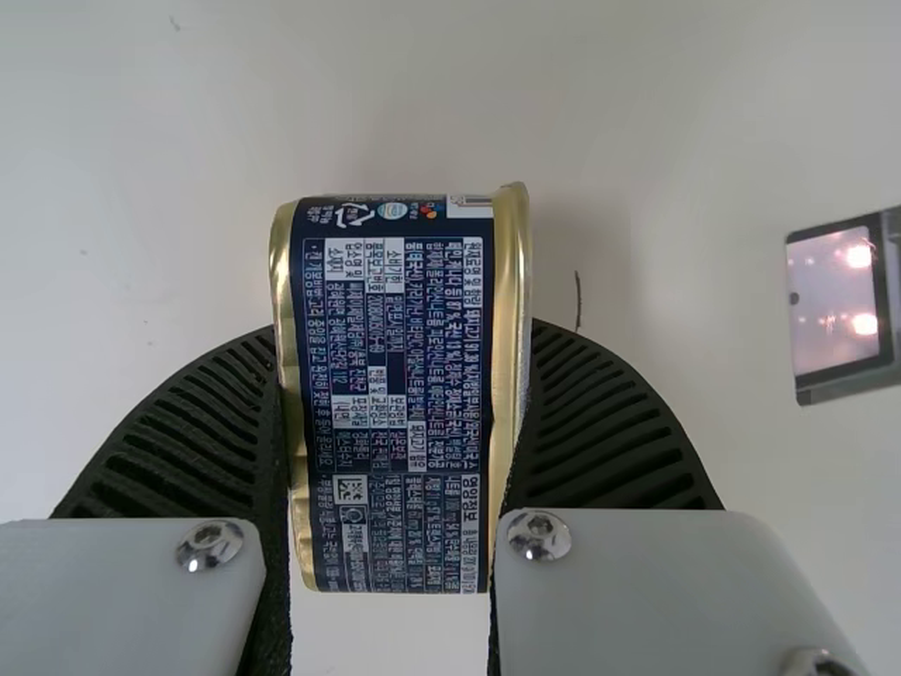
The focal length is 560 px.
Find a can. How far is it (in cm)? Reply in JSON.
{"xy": [401, 289], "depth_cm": 9.7}
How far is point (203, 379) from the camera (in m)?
0.102
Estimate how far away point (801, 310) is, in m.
0.183
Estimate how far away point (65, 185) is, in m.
0.158
